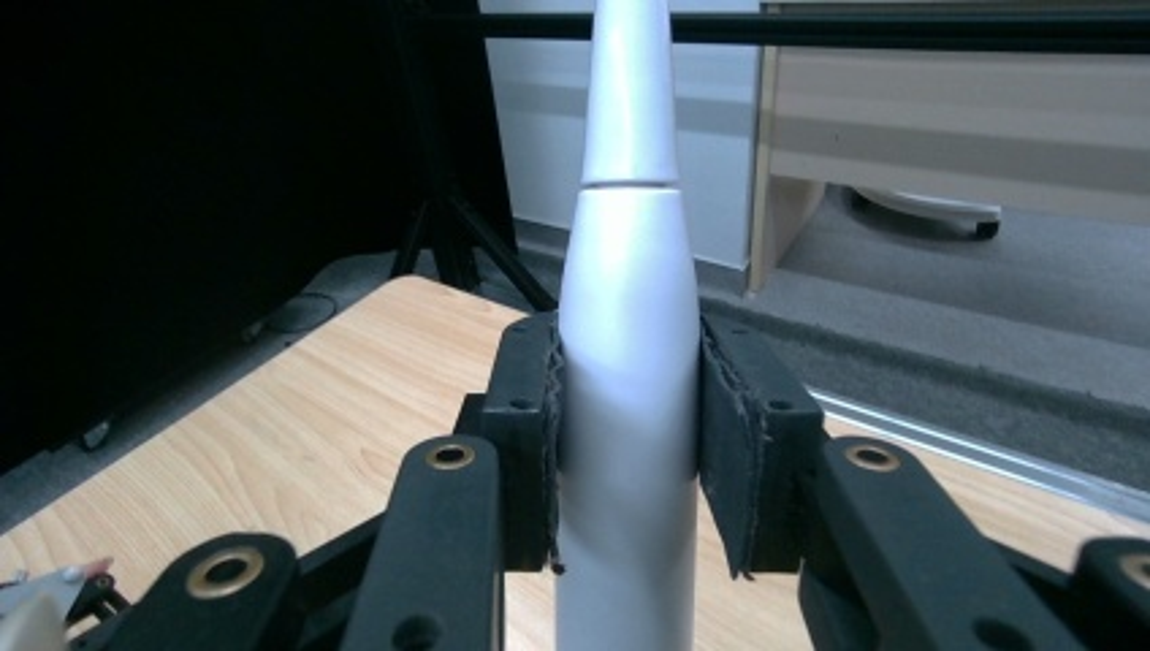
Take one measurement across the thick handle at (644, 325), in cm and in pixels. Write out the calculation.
True span ≈ 2.2 cm
Endpoints: (559, 324), (697, 326)
Span in pixels = sqrt((697 - 559)^2 + (326 - 324)^2) = 138 px
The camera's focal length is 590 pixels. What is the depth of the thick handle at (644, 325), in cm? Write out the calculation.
Distance = focal length * true span / span in pixels = 590 * 2.2 / 138 = 9.4 cm
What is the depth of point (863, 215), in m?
1.73
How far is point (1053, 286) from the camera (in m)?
1.38
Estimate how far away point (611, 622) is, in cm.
9.8
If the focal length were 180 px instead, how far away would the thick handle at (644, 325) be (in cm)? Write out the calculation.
Distance = focal length * true span / span in pixels = 180 * 2.2 / 138 = 2.9 cm
